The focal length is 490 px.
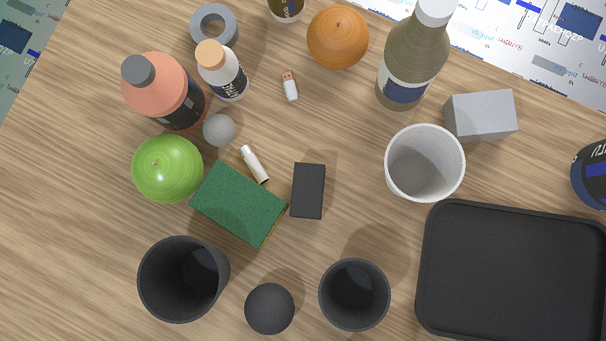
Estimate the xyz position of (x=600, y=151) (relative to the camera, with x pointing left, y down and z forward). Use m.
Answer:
(-0.310, -0.019, 0.508)

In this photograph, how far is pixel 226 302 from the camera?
57.9 cm

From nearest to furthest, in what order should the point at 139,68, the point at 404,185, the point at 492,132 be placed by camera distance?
the point at 139,68 → the point at 492,132 → the point at 404,185

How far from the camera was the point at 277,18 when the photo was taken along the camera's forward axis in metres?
0.611

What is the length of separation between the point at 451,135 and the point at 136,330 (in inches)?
16.68

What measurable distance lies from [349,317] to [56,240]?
370mm

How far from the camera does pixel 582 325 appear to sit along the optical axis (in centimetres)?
54.6

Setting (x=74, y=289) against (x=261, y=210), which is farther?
(x=74, y=289)

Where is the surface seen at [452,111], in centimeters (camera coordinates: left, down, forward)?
(-16.8, -6.6, 54.8)

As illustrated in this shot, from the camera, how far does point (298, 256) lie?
0.580m

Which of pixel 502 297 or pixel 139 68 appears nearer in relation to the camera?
pixel 139 68

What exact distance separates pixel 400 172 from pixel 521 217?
0.148 metres

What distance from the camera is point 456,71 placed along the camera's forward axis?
59.4 cm

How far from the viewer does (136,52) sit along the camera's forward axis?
62.6 cm

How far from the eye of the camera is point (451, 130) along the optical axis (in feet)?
1.836

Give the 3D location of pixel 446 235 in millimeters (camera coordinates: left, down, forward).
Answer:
(-167, 76, 568)

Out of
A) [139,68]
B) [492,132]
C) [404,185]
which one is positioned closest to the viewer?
[139,68]

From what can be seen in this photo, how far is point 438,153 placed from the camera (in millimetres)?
528

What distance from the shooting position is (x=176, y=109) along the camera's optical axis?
52.6cm

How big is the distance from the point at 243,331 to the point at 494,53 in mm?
1076

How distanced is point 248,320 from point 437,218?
24.6 centimetres

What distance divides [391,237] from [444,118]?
0.157 m
